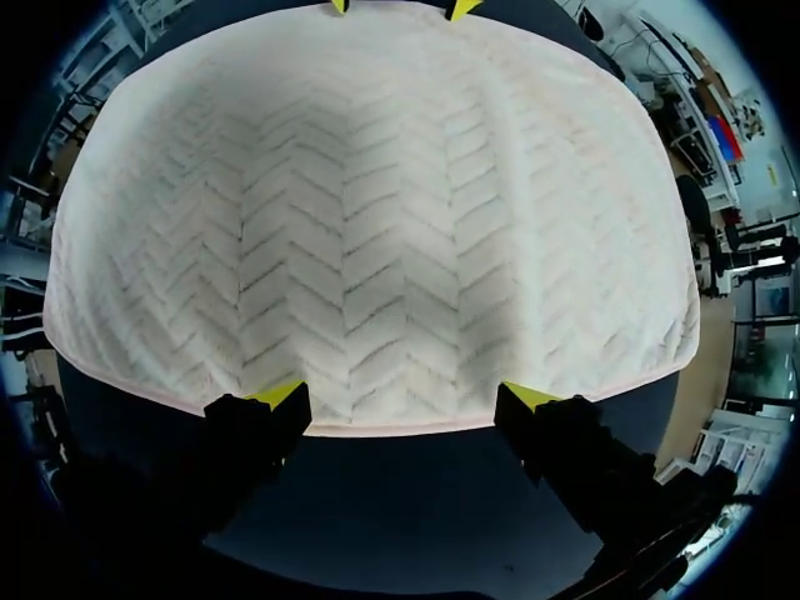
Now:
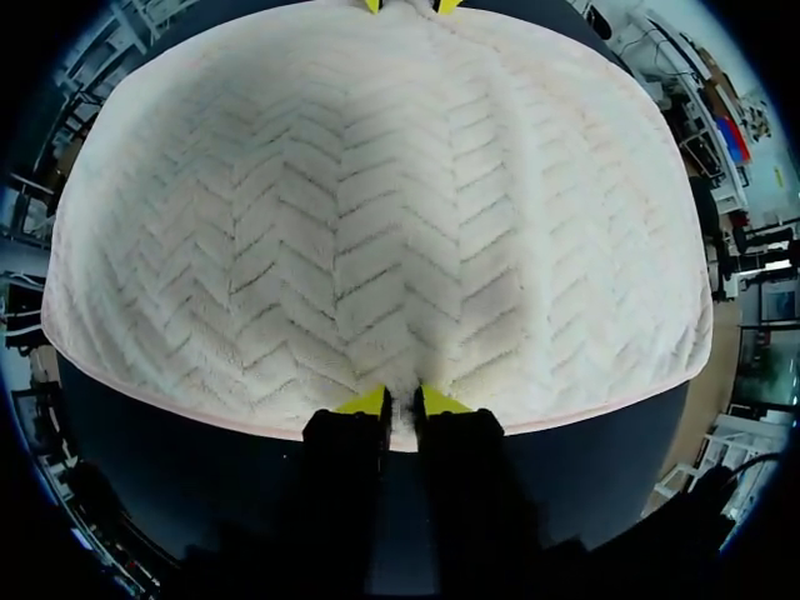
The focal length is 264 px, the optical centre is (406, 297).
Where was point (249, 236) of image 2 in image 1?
[258, 236]
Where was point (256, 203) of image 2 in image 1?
[265, 204]
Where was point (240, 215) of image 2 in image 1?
[248, 217]
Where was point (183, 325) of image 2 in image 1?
[189, 321]
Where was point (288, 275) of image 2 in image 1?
[297, 273]
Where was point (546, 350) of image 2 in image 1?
[538, 339]
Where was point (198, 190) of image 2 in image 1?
[205, 192]
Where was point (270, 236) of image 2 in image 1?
[279, 237]
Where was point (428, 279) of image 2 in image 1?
[427, 274]
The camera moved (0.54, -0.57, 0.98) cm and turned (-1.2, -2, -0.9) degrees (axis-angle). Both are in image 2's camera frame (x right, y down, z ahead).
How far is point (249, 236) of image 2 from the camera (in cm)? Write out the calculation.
Match in image 1: (258, 236)
Lens distortion: too large to triangulate
Estimated depth: about 11.1 cm
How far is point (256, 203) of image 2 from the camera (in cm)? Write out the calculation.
Match in image 1: (265, 204)
Lens distortion: too large to triangulate
Estimated depth: about 11.2 cm
